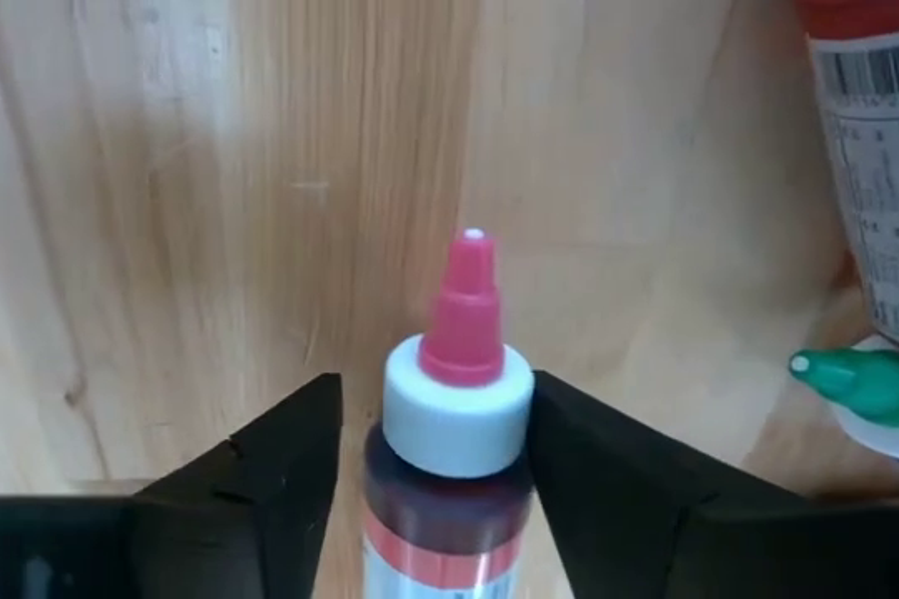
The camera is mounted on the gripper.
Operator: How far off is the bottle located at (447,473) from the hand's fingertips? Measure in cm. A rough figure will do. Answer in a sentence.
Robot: The straight-line distance between the gripper tips and the bottle located at (447,473) is 2 centimeters.
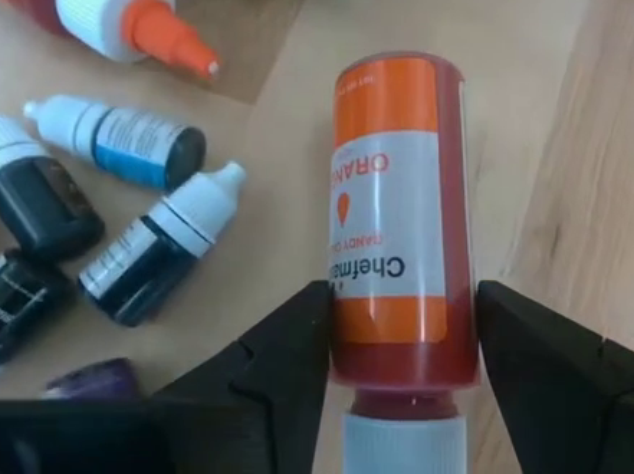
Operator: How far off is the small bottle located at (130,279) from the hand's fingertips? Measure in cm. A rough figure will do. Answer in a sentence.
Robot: The straight-line distance between the gripper tips and the small bottle located at (130,279) is 6 centimeters.
